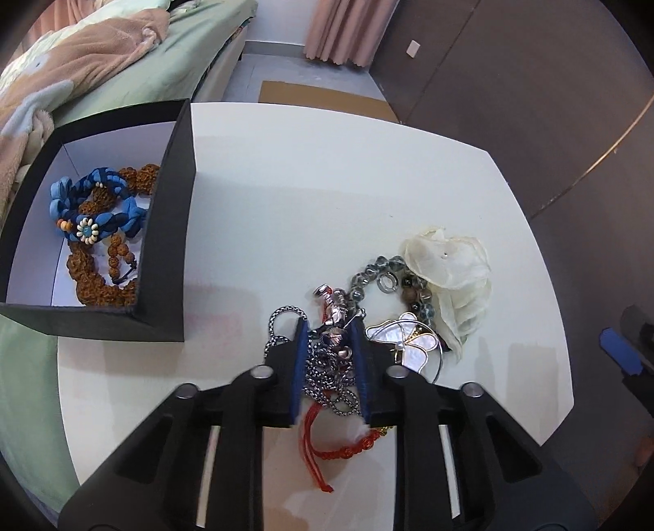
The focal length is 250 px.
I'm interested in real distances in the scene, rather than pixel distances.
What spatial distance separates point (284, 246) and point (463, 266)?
11.0 centimetres

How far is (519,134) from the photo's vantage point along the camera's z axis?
1.610ft

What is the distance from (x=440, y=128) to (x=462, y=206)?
83.6 cm

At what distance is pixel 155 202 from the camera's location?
7.5cm

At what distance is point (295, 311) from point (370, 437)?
8.1 cm

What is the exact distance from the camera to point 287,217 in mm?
155

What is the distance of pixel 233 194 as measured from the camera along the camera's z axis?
0.496 ft

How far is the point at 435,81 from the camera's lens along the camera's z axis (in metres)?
0.78

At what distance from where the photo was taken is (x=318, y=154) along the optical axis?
18.7 centimetres

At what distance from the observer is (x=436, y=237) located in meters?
0.17

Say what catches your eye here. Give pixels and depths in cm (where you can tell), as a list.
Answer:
- white table [335,196]: 17.3 cm
- black box [164,245]: 8.7 cm
- silver chain [327,368]

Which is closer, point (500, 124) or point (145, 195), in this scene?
point (145, 195)

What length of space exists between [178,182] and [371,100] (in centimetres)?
135.2

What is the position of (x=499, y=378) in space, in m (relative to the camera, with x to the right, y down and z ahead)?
(0.132, 0.089, 0.144)

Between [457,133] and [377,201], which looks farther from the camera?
[457,133]

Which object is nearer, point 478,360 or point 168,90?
point 478,360

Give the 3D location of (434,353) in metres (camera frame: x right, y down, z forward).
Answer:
(0.068, 0.057, 0.142)

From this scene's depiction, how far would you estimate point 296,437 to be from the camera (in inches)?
4.03
